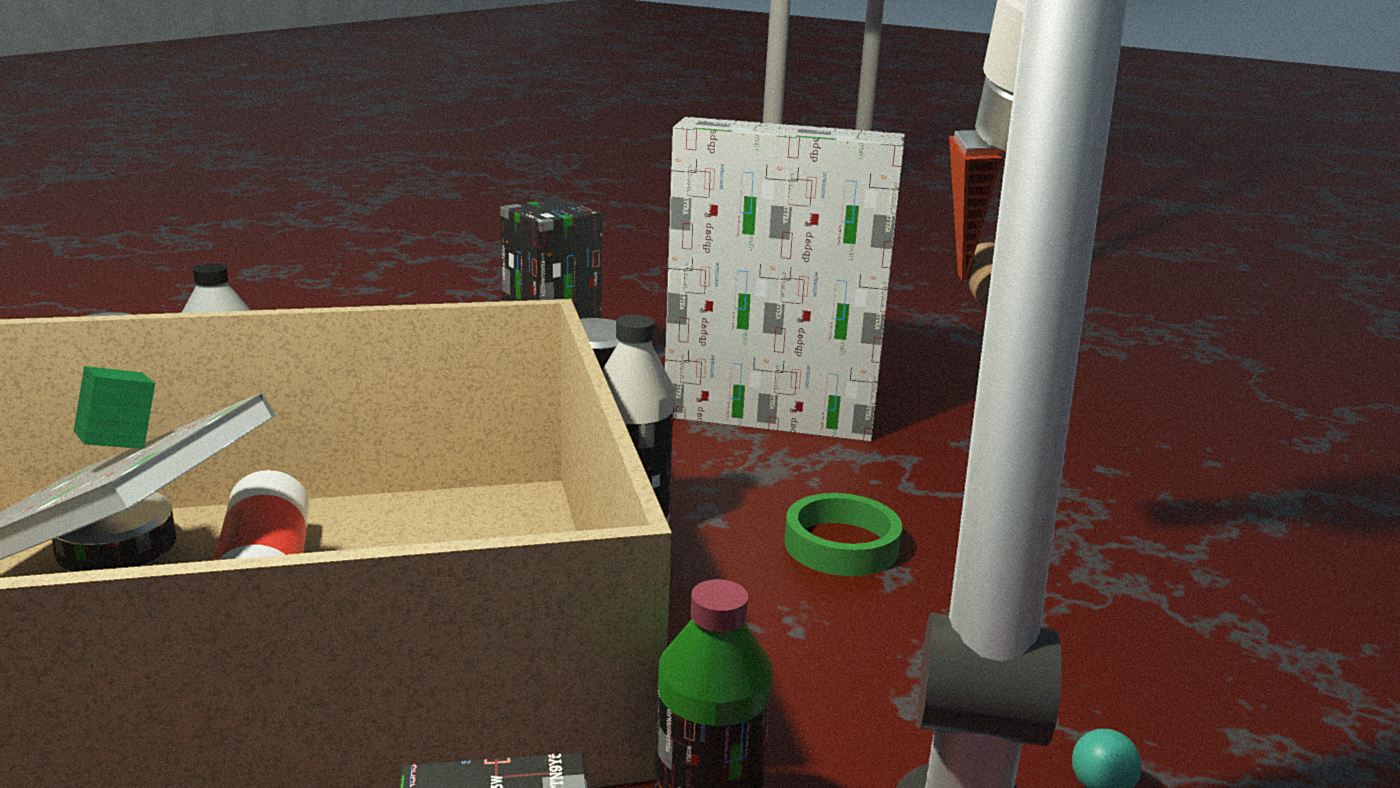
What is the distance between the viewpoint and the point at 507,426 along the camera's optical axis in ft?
3.361

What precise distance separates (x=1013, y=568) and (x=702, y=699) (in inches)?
6.83

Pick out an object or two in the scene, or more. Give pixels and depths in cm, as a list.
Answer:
- ball (1106,760): 69.6 cm
- block (114,407): 80.3 cm

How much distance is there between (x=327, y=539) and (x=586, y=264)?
0.393 meters

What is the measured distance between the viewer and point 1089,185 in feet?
1.832

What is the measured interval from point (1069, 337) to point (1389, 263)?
1.581 meters

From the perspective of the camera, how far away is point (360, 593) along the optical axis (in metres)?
0.617

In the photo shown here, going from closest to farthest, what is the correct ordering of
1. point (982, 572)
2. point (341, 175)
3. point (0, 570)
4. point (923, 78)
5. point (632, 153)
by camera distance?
1. point (982, 572)
2. point (0, 570)
3. point (341, 175)
4. point (632, 153)
5. point (923, 78)

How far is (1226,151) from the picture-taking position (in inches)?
105.15

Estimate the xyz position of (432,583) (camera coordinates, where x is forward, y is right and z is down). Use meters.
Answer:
(0.625, -0.141, 0.100)

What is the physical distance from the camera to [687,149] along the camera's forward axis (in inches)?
42.94

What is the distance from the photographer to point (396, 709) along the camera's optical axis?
0.650m

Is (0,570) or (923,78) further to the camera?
(923,78)

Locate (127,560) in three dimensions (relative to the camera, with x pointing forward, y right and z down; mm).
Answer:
(882, -427, 124)

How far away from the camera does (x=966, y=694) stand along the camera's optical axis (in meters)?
0.595

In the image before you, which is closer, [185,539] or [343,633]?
[343,633]

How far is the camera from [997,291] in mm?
579

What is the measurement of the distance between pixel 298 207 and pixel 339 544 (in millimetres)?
1094
